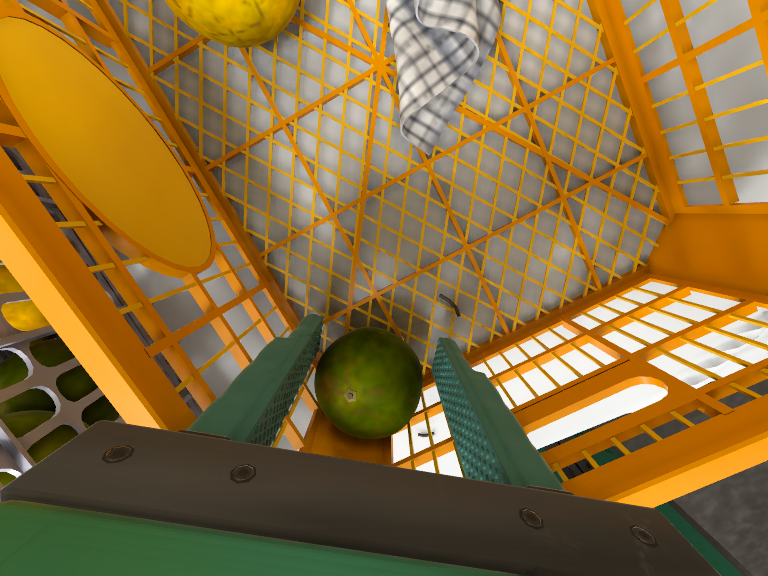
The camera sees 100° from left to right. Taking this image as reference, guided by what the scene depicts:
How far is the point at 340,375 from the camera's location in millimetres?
172

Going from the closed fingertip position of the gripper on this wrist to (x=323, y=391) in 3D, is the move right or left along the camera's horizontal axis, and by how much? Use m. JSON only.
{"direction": "left", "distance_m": 0.030}

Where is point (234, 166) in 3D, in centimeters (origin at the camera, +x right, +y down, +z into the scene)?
(-9.6, -7.8, 20.6)

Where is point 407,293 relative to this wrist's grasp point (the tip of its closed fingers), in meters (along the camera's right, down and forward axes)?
(0.020, -0.032, 0.017)

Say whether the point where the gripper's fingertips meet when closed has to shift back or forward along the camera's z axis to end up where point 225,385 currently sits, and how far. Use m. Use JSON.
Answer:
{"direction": "forward", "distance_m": 0.031}

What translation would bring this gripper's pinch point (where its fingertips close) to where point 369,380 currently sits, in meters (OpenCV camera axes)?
(-0.004, 0.013, -0.038)

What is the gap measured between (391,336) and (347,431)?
57 millimetres

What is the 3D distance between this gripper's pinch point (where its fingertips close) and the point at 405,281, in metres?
0.045

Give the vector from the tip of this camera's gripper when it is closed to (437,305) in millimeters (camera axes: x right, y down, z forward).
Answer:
(41, -23, 19)

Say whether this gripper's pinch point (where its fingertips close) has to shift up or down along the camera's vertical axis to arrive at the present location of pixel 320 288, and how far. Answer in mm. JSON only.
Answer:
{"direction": "up", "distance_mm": 35}

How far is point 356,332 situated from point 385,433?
57mm

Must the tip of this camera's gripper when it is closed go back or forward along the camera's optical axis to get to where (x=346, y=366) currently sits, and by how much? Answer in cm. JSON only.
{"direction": "back", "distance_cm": 3.3}

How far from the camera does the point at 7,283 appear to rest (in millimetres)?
165

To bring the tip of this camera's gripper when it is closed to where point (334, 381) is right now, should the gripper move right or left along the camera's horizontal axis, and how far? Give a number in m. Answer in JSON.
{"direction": "left", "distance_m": 0.023}

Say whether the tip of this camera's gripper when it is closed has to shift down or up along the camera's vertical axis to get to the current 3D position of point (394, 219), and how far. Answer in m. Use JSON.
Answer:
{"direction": "up", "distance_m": 0.081}

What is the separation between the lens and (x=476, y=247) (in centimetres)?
21.6

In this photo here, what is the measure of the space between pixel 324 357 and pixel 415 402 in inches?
2.28

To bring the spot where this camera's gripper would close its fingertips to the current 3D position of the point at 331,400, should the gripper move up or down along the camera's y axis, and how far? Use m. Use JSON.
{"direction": "down", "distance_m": 0.025}

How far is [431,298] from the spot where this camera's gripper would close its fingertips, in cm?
4.8

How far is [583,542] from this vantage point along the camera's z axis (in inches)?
2.44
